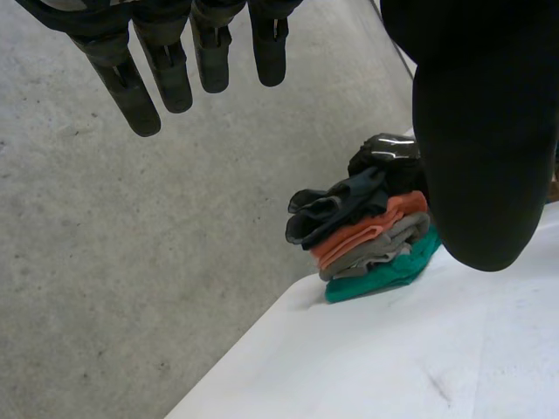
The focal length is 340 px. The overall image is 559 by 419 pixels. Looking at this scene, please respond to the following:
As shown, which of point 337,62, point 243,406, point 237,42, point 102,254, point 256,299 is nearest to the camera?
point 243,406

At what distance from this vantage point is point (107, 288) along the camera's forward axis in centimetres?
64.1

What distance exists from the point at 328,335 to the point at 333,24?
5.007 feet

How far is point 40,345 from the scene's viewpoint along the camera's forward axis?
54.4 centimetres

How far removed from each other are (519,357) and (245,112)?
3.095 feet

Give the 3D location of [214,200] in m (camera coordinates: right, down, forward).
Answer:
(-0.170, -0.031, 0.884)

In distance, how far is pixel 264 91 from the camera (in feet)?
3.858

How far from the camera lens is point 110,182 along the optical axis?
2.332 ft

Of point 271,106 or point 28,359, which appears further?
point 271,106

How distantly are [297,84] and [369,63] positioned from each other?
0.809 metres

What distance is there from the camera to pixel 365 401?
1.274 feet

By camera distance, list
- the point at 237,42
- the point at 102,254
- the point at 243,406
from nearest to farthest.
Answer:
the point at 243,406 → the point at 102,254 → the point at 237,42

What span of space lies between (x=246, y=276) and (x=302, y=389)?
0.426 metres

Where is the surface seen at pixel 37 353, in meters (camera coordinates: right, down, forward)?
(-0.384, 0.223, 0.539)

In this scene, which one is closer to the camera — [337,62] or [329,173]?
[329,173]

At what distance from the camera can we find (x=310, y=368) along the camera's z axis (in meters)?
0.513

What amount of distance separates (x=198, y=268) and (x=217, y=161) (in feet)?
1.010

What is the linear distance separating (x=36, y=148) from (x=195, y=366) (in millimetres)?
524

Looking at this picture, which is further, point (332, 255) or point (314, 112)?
point (314, 112)

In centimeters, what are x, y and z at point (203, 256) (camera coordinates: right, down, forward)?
(-18.0, 10.3, 80.8)

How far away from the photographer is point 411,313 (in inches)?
19.72

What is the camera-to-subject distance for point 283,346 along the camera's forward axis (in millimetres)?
630

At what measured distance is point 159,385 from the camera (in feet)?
2.118
